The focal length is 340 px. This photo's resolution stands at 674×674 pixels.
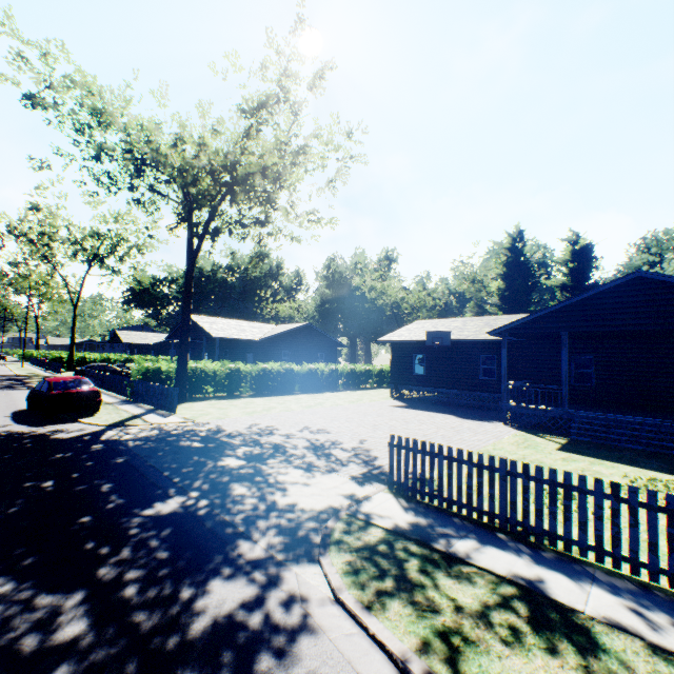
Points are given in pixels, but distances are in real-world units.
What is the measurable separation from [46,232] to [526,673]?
54677 millimetres

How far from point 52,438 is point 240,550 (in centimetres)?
981

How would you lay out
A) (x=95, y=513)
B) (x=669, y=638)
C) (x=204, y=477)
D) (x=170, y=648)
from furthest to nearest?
(x=204, y=477)
(x=95, y=513)
(x=669, y=638)
(x=170, y=648)

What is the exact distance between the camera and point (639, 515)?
6.78 meters

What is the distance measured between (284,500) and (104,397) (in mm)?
18951

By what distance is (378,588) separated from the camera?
419 centimetres

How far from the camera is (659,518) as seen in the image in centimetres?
667

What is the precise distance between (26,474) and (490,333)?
1744 cm

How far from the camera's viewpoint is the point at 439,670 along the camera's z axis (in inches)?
122

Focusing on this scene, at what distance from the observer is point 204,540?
5254mm

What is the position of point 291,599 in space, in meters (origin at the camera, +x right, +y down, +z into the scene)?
(-0.55, 3.16, 4.05)

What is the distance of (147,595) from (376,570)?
9.34 ft

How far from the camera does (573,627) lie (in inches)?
145

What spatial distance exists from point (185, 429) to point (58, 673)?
10413 mm

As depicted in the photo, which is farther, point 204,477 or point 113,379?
point 113,379

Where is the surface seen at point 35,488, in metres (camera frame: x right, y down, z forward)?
(-6.31, 3.16, 7.05)

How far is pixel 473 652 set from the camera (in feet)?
10.9

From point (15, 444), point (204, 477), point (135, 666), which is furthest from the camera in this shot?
point (15, 444)

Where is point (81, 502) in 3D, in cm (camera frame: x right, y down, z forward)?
(-487, 316, 643)

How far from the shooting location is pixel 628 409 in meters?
16.4

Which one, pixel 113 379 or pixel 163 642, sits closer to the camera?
pixel 163 642

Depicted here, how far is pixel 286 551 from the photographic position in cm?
505

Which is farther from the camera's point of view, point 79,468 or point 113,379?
point 113,379
